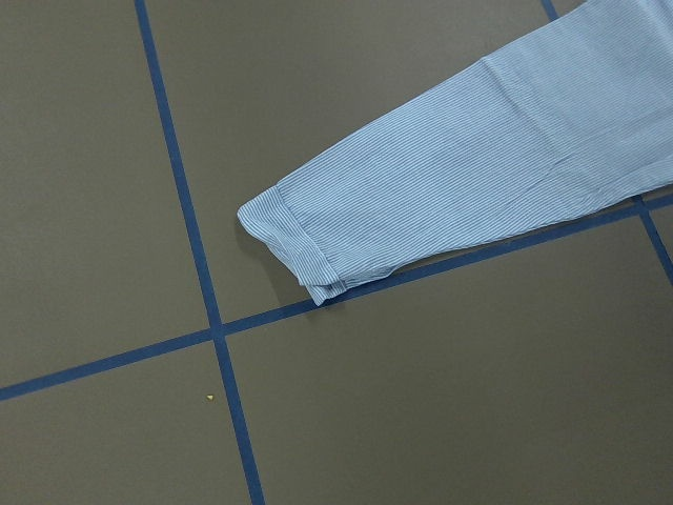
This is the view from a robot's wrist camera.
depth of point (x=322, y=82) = 19 inches
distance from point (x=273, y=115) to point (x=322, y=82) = 2 inches
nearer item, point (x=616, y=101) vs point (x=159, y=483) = Point (x=159, y=483)
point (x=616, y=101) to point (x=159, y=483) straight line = 21 inches
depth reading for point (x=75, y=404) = 16 inches
